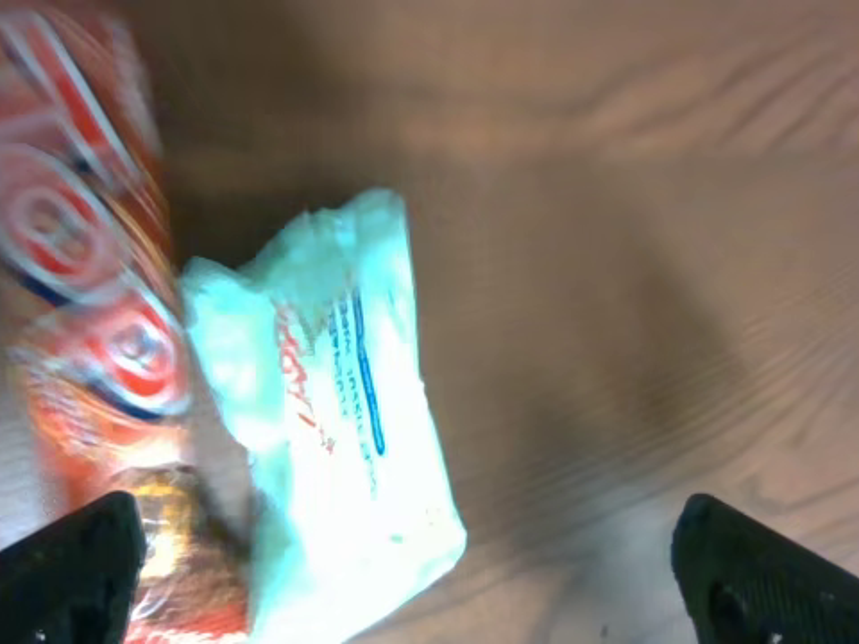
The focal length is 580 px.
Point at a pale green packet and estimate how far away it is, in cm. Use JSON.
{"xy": [301, 322], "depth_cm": 14.0}
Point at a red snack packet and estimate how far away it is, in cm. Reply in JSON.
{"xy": [27, 65], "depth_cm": 12.3}
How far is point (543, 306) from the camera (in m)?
0.23
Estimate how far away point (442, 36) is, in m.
0.20
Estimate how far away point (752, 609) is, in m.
0.08
